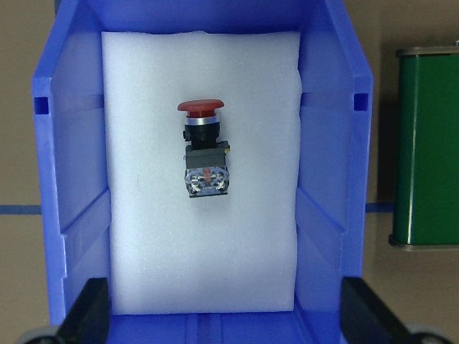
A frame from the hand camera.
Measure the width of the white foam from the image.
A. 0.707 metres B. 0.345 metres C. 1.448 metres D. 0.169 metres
D
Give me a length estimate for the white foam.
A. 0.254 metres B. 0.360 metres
A
